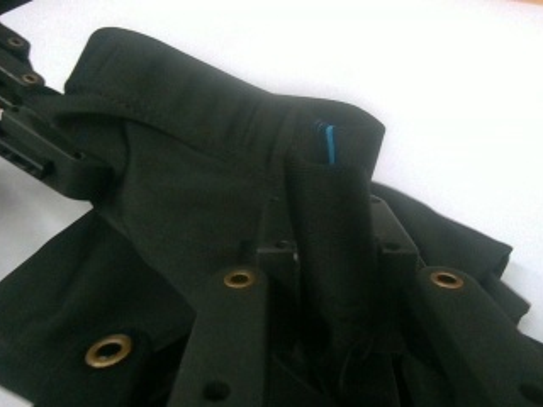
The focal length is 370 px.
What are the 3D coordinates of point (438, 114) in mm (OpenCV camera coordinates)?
(111, -59, 240)

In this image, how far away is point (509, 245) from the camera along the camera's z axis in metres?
0.174

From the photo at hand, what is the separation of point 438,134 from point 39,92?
21.5 centimetres

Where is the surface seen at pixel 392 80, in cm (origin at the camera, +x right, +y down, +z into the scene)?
(9.0, -9.1, 27.0)

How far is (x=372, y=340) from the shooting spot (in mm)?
73

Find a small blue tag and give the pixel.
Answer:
(330, 144)

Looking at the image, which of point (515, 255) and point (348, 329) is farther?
point (515, 255)

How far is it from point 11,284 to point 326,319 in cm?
18.2

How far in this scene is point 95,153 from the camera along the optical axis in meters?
0.158

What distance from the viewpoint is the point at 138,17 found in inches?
16.19

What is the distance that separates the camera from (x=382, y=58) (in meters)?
0.290

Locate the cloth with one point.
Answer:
(197, 170)

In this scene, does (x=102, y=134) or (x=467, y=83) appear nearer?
(x=102, y=134)

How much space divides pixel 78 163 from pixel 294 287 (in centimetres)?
11.1

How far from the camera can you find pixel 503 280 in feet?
0.535

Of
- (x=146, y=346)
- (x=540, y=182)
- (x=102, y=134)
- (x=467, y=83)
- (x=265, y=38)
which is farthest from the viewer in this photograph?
(x=265, y=38)

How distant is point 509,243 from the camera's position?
0.174m

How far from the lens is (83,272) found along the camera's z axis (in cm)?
18.8

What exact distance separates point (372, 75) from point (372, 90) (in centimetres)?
2.0
